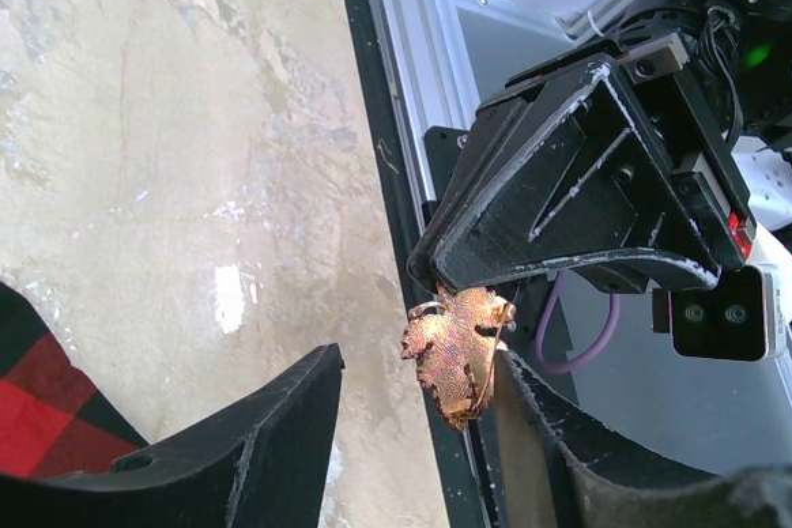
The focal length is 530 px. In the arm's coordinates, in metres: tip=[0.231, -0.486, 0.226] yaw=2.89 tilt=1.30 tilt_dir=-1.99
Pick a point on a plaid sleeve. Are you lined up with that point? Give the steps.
Plaid sleeve: at (61, 426)
Spot straight below the gripper: (414, 358)
Gap right in the image ≈ -0.090 m
Gap up in the image ≈ -0.004 m
Image right, in the arm's axes = (cos(yaw), sin(yaw)) = (cos(2.89), sin(2.89)) = (-0.969, 0.249)
Image up, in the arm's axes = (-sin(yaw), cos(yaw)) = (-0.249, -0.969)
Move = gap right × image right + gap up × image up = -0.090 × (-0.969, 0.249) + (-0.004) × (-0.249, -0.969) = (0.088, -0.019) m
Goal = tip + move = (0.231, -0.486) + (0.088, -0.019) = (0.319, -0.505) m
Length of the move = √(0.088² + (-0.019)²) = 0.090 m
Lined up (within 0.02 m)? 0.090 ≥ 0.02, so no
